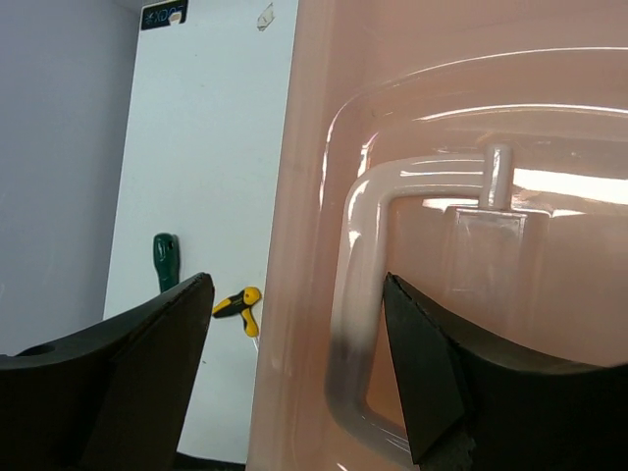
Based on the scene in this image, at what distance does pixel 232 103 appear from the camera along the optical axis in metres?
0.48

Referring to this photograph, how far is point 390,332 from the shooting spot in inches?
5.54

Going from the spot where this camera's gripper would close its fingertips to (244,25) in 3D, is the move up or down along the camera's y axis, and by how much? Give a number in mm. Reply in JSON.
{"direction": "up", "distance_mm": 287}

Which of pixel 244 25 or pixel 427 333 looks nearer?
pixel 427 333

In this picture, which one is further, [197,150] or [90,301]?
[90,301]

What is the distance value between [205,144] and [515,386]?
1.674 ft

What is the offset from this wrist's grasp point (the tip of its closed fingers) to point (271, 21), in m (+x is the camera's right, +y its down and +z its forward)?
(-0.045, -0.278, 0.304)

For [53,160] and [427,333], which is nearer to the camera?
[427,333]

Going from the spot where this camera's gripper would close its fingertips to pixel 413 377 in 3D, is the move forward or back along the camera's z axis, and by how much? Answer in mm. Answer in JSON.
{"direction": "back", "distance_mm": 40}

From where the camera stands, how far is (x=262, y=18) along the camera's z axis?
46.1cm

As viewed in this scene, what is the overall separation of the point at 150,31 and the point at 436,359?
67.0 centimetres

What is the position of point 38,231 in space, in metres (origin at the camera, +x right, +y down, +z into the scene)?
(-0.419, -0.016, 0.578)

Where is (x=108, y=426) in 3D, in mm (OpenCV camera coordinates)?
(-41, 37, 75)

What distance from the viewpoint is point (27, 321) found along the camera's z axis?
588 mm

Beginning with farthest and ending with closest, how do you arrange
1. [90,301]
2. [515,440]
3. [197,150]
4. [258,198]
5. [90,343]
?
1. [90,301]
2. [197,150]
3. [258,198]
4. [90,343]
5. [515,440]

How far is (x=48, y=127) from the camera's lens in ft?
1.84

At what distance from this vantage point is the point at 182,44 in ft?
1.78

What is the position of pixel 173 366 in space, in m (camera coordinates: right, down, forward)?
(-0.040, 0.036, 0.108)

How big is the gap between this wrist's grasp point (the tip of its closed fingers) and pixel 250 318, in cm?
32.3

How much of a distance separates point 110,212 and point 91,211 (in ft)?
0.10

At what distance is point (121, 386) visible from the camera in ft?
0.26

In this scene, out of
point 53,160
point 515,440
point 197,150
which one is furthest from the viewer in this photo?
point 53,160

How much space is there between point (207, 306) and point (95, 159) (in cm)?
60.0

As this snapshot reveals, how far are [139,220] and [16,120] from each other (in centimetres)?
21.0

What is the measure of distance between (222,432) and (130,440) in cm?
45.5

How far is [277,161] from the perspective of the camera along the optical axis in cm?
44.4

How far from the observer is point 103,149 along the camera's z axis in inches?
24.92
